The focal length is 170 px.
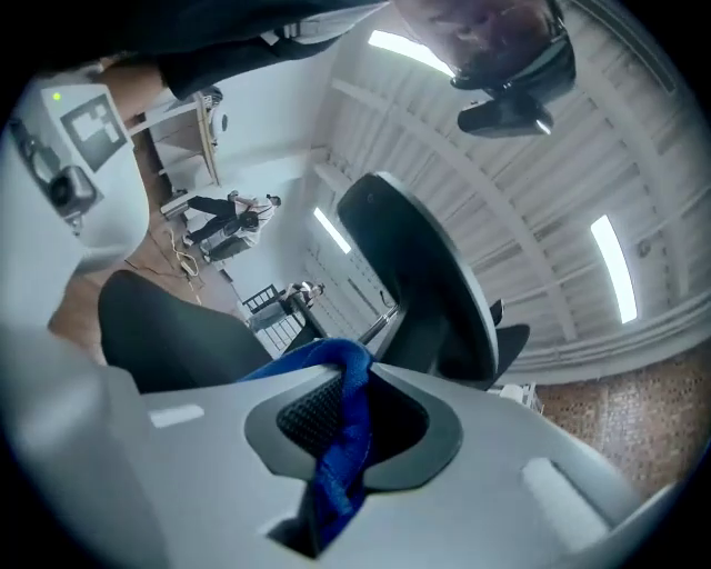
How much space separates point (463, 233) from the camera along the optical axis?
80.27 inches

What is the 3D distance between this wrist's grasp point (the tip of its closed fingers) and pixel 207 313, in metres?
0.444

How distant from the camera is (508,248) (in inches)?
64.36

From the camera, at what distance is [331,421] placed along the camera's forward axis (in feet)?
0.282

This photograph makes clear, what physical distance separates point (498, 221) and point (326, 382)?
239.7cm

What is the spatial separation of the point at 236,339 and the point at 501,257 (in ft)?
8.546

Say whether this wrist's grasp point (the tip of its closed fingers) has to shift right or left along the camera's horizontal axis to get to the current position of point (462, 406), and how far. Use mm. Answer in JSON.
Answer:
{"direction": "right", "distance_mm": 51}

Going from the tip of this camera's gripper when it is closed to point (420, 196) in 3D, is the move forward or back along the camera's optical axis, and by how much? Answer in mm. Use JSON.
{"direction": "forward", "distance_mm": 2133}

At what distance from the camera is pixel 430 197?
2130 millimetres

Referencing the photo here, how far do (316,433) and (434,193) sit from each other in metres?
2.618

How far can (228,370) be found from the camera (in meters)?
0.281

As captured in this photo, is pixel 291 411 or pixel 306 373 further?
pixel 306 373

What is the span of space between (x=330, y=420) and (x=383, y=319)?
746mm

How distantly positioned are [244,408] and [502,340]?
1.759ft

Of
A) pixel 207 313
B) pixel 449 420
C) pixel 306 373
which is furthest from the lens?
pixel 207 313

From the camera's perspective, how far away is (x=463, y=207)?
72.96 inches

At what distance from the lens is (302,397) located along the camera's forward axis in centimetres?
6.5

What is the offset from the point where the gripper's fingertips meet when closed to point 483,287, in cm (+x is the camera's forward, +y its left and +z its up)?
(203.4, -184.7, -0.8)

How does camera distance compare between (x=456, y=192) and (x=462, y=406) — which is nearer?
(x=462, y=406)

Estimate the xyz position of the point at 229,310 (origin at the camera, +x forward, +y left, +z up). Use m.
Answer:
(1.626, 1.486, -0.315)

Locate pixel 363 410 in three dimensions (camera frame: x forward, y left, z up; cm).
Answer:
(9.4, -0.3, -8.3)

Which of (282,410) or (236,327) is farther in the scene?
(236,327)

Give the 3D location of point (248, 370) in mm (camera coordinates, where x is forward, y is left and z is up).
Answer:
(348, 279, -220)

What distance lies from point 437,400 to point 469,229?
249.0 cm

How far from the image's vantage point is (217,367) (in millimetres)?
257

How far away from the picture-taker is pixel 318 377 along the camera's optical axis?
8.4 cm

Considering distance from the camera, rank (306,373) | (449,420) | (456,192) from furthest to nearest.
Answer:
(456,192) → (306,373) → (449,420)
